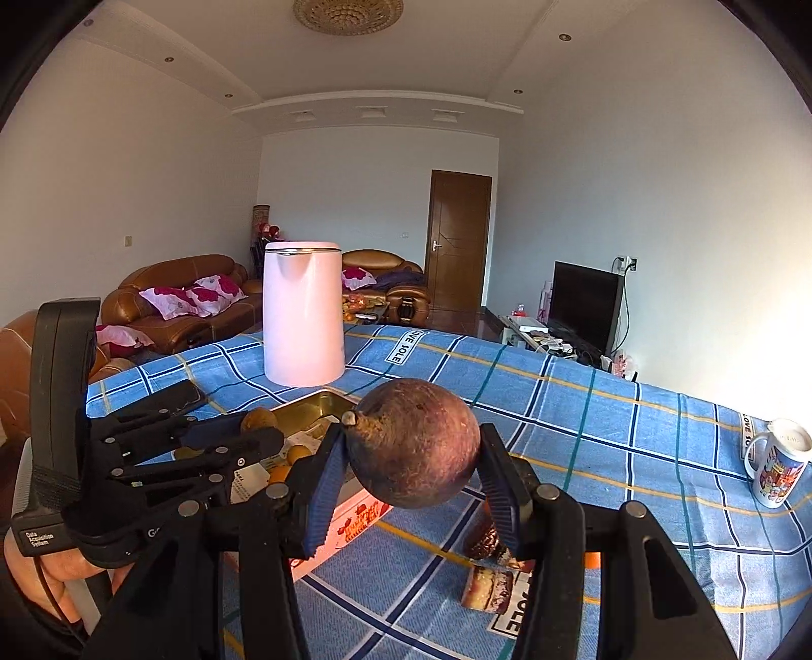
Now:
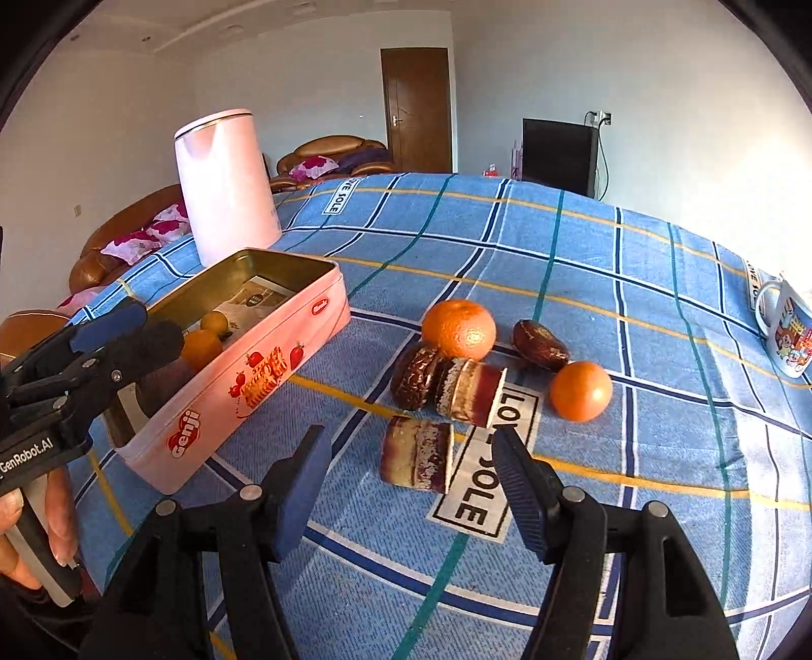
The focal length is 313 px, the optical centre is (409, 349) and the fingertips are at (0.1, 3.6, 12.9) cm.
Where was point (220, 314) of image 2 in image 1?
[304, 447]
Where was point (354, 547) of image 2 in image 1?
[438, 647]
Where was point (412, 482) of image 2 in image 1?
[485, 607]
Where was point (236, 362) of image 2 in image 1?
[349, 510]
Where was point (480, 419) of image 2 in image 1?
[527, 568]
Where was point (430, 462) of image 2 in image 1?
[500, 595]
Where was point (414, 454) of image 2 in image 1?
[491, 590]
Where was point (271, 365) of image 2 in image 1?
[368, 513]
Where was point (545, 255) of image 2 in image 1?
[575, 431]
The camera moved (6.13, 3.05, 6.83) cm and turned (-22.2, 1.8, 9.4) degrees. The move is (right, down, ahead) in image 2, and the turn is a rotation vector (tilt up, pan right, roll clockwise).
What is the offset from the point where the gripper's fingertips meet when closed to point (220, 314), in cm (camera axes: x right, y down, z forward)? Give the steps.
Match in image 1: (304, 447)
Lens distortion: too large to triangulate
Depth ≈ 22.9 cm
Right of the camera ≈ -16.1 cm
Down from the camera ≈ -3.1 cm
Offset = (right, down, depth) - fingertips = (-16.1, -3.1, 22.9) - (0.1, 3.6, 12.9) = (-16.2, -6.7, 10.0) cm
If I closed now, would that point be between the fingertips? no
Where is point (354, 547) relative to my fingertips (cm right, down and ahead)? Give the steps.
Match in image 1: (438, 647)
Lens distortion: too large to triangulate
Depth ≈ 11.5 cm
Right of the camera ≈ -2.4 cm
Down from the camera ≈ 8.6 cm
Offset = (right, down, depth) - fingertips = (-2.4, 8.6, 11.5) - (0.1, 3.6, 12.9) = (-2.5, 5.0, -1.4) cm
If I closed now, would that point be between the fingertips? no
